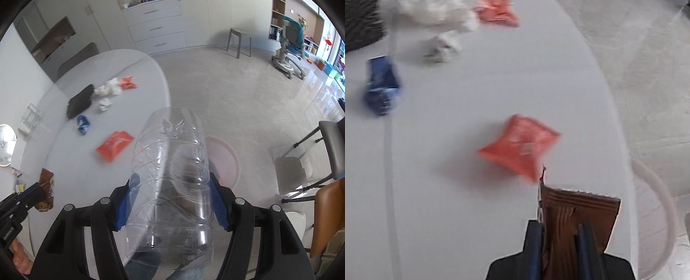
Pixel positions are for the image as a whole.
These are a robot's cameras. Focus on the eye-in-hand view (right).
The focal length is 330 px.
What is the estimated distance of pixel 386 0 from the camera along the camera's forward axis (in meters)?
0.404

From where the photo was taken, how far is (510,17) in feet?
1.317

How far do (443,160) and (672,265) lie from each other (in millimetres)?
1073

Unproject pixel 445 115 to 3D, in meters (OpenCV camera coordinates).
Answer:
(-0.070, -0.024, 0.315)

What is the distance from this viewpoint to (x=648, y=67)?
1632mm

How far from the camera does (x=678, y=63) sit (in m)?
1.713

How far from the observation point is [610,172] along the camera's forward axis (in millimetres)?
309

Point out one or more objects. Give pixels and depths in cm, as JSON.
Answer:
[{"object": "orange-red packet", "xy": [521, 145], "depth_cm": 28.0}, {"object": "blue wrapper", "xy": [382, 83], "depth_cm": 29.8}, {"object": "brown snack wrapper", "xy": [583, 217], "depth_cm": 12.5}, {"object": "small crumpled scrap", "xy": [443, 48], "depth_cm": 33.7}]

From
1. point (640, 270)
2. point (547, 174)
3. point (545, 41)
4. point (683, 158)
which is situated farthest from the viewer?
point (683, 158)

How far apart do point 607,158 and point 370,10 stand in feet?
1.047

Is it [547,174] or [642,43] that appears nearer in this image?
[547,174]

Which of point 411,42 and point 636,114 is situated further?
point 636,114

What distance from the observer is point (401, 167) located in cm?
27.8

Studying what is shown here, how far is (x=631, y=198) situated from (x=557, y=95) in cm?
13.4

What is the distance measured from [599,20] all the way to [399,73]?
1.687 m

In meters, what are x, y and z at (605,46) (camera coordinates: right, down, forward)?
(0.454, -0.500, 1.652)

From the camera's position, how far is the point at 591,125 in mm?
338

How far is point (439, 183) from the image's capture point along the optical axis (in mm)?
276
